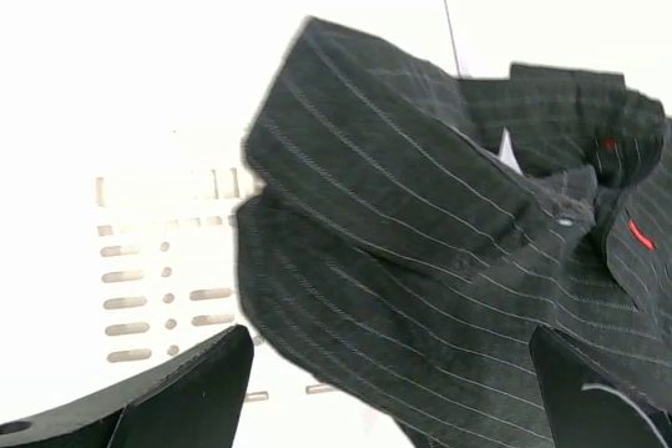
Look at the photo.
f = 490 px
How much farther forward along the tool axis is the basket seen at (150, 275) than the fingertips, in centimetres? Approximately 14.0 centimetres.
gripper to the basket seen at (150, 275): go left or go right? Should be left.
